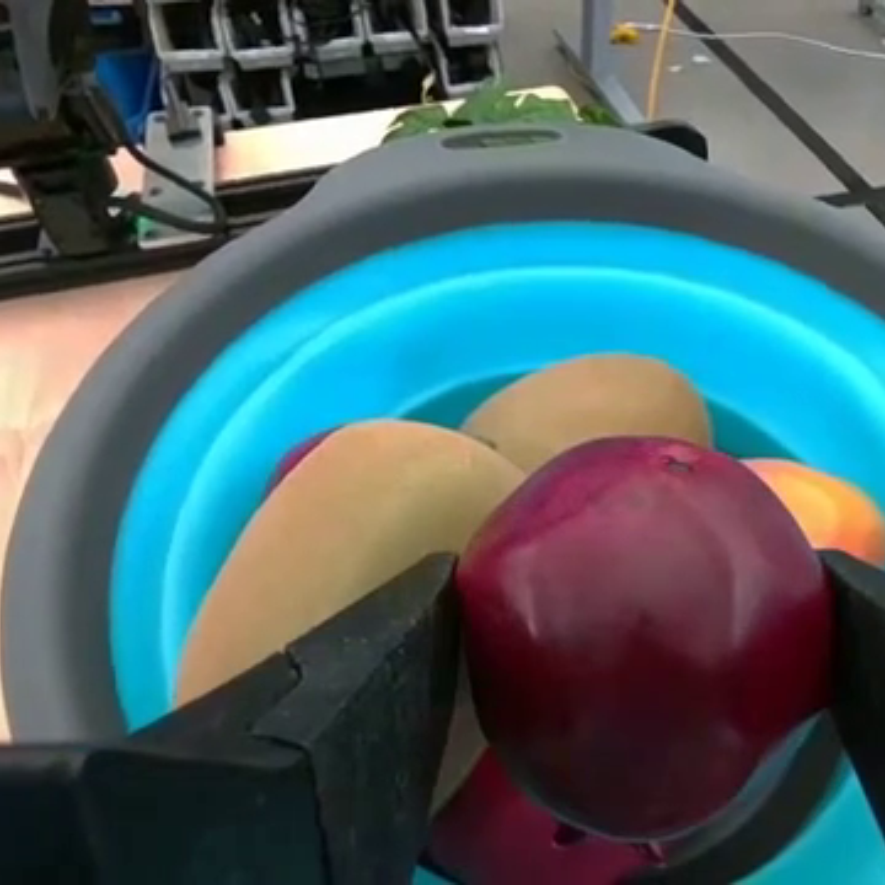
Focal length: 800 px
**Question:** Camera distance of the brown kiwi at (x=389, y=495)? Give it in inches. A rough figure will do. Return JSON.
**Answer:** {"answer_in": 5}

**Question:** will need to grip the fruit at (x=645, y=598), how wide is it
Give it in inches. A rough figure will do. Return JSON.
**Answer:** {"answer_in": 2}

**Question:** Where along the depth axis is the fruit at (x=645, y=598), counting from the camera? Give it in inches. A rough figure will do. Return JSON.
**Answer:** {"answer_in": 3}

